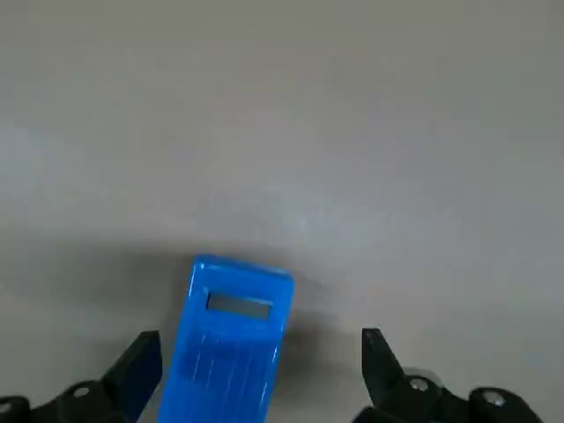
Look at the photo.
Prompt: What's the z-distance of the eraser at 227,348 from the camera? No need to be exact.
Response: The camera is 0.16m from the eraser at 227,348.

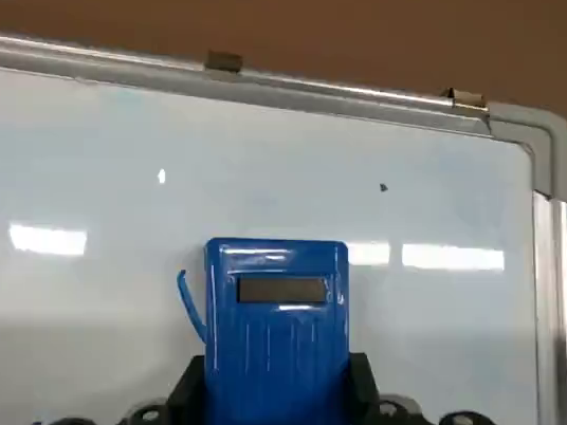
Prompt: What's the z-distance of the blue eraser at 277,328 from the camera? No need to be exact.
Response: The camera is 0.13m from the blue eraser at 277,328.

